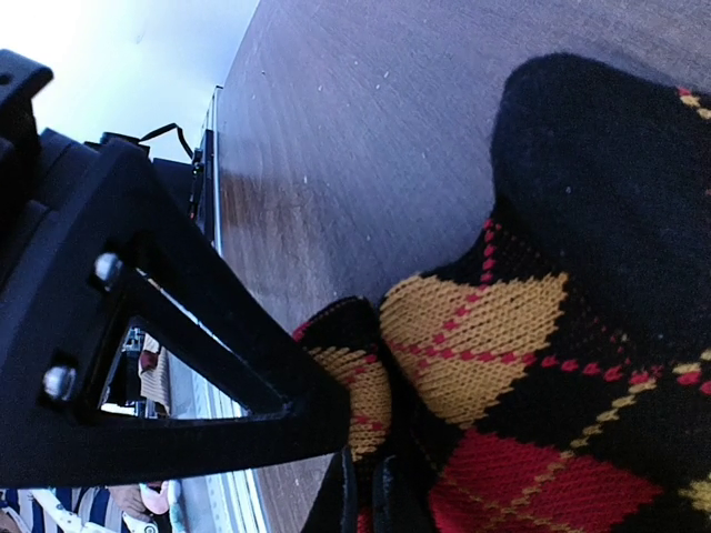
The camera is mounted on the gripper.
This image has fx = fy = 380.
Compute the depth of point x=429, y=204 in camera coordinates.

9.7 cm

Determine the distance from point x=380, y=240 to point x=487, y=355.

5.5 cm

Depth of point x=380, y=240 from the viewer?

11.3 cm

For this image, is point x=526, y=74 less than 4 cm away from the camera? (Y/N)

N

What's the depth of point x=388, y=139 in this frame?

11.6 cm

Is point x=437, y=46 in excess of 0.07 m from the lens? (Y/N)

Y

